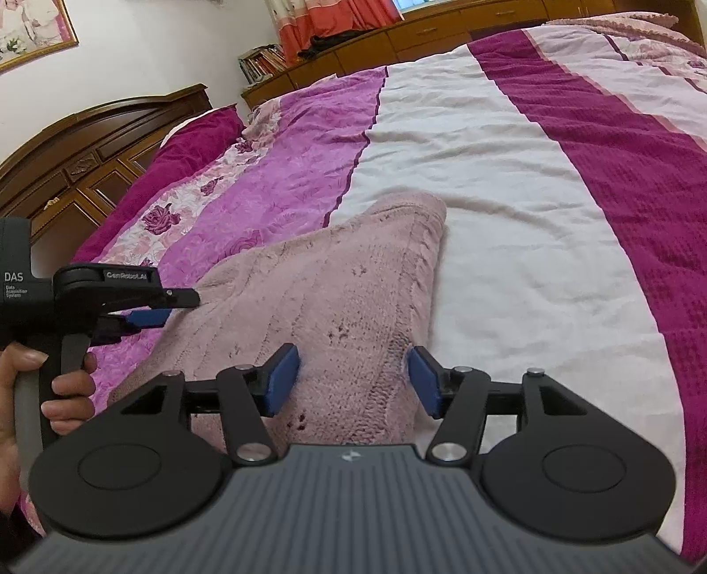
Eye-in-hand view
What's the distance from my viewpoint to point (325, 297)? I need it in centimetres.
17.7 cm
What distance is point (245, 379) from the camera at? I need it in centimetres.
9.4 cm
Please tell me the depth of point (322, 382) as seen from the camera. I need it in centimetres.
13.0 cm
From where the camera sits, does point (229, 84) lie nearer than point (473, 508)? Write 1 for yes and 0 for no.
0
